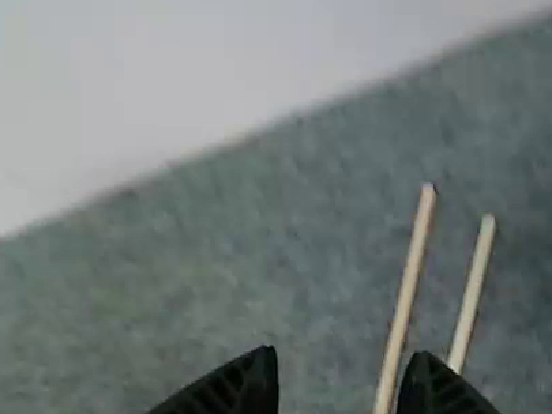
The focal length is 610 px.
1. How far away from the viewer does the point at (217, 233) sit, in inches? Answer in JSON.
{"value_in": 14.3}
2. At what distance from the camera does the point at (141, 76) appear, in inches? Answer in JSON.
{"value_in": 13.2}
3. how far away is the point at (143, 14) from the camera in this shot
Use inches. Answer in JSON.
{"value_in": 12.1}
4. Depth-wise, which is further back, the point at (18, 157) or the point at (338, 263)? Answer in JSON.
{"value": "point at (18, 157)"}
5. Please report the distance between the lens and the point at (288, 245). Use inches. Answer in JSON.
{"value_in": 13.2}
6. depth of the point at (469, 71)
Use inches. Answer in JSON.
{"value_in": 13.2}
